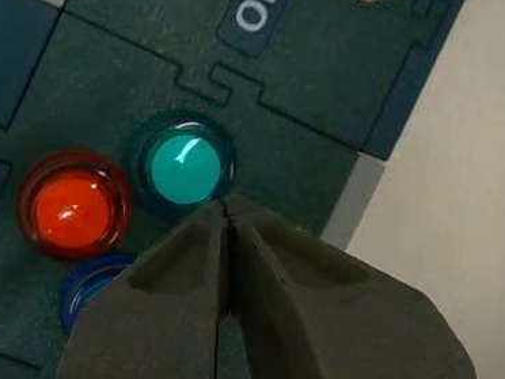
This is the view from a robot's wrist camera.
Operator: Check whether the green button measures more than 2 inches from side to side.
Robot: no
